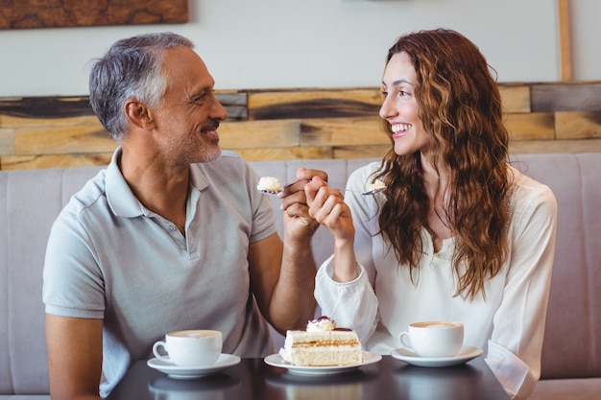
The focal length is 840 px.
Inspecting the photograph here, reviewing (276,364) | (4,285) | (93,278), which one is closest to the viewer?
(276,364)

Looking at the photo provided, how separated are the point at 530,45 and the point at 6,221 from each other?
1582 millimetres

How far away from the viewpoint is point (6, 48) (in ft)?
8.32

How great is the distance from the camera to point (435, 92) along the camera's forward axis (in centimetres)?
174

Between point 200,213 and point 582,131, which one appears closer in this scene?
point 200,213

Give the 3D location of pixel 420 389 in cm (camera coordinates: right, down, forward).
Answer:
(17, 26, 117)

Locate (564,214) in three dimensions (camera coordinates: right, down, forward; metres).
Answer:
(0.70, 0.04, 2.25)

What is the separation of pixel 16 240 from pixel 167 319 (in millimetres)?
787

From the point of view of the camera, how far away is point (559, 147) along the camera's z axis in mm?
2512

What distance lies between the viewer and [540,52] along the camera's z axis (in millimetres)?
2508

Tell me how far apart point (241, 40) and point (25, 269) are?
0.91m

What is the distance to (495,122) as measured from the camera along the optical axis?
1.82m

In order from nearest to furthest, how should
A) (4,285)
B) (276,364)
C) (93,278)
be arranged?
(276,364)
(93,278)
(4,285)

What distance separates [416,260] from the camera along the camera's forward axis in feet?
5.81

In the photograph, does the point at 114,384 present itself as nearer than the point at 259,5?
Yes

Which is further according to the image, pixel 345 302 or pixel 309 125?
pixel 309 125

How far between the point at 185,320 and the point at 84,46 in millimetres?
1179

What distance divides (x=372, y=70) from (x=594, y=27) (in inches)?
26.6

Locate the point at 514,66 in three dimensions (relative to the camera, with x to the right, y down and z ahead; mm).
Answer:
(636, -397, 2510)

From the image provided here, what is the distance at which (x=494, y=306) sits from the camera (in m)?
1.71

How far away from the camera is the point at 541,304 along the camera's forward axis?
1685 mm

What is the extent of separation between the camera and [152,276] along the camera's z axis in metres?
1.65

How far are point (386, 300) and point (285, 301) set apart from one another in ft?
0.71
